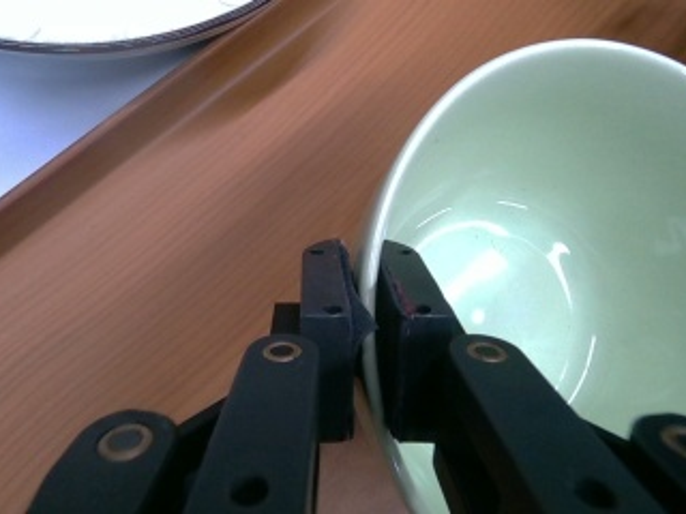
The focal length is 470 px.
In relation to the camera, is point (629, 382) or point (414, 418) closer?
point (414, 418)

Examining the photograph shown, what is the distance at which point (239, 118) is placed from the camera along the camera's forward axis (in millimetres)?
145

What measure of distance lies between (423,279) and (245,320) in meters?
0.067

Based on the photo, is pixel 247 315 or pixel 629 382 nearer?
pixel 247 315

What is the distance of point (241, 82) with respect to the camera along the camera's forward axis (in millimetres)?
146

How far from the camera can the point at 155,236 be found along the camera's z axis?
0.132 metres

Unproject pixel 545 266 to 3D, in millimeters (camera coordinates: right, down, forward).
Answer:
(71, 3, 168)

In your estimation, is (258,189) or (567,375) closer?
(258,189)

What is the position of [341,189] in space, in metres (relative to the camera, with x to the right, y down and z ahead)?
(-0.001, -0.022, 0.152)

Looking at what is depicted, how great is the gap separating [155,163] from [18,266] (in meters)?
0.047

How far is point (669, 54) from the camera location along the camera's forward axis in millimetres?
204

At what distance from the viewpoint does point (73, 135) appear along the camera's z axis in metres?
0.131

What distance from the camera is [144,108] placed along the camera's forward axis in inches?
4.97

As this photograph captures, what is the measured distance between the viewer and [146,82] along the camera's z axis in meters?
0.139

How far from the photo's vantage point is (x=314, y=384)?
64mm

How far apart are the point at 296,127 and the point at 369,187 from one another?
3.1 centimetres

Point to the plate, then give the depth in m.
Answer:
[71,22], 0.124 m

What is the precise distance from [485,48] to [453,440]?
0.502 ft
